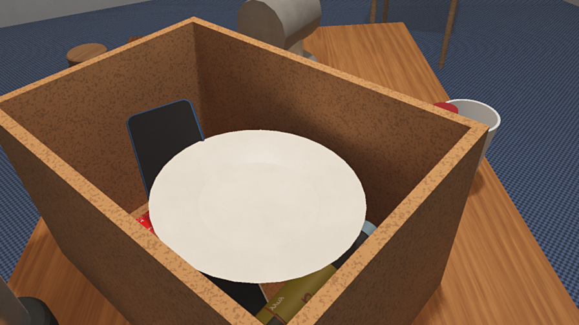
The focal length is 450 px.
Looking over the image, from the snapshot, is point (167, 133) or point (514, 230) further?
point (514, 230)

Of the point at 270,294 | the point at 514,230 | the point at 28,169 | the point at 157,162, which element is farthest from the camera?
the point at 514,230

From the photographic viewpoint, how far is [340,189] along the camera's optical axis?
0.433 m

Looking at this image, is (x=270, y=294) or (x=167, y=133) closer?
(x=167, y=133)

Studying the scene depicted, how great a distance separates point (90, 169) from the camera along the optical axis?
0.531m

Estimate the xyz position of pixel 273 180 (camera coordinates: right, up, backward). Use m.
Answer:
(-0.016, -0.018, -0.448)

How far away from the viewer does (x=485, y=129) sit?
1.206 ft

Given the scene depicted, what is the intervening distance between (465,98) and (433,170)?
1.960 m

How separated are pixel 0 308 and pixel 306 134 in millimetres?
345

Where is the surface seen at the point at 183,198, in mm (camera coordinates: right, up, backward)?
(-98, -33, -414)

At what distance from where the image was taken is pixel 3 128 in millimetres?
396

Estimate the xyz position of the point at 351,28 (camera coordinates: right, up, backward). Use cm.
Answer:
(14.3, 31.3, -104.6)

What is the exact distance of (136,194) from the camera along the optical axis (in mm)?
602

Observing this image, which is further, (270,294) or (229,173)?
(270,294)

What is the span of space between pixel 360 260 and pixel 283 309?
171 mm

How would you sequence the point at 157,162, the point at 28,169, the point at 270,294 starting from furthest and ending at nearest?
the point at 270,294 > the point at 157,162 > the point at 28,169

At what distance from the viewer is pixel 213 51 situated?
559mm

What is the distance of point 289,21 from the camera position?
0.745 m

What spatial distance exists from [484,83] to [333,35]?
1485 mm

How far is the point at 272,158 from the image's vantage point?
0.471 m

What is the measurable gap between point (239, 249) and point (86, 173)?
0.844ft

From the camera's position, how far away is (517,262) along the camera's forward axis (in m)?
0.531

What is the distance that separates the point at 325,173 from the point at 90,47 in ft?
1.509
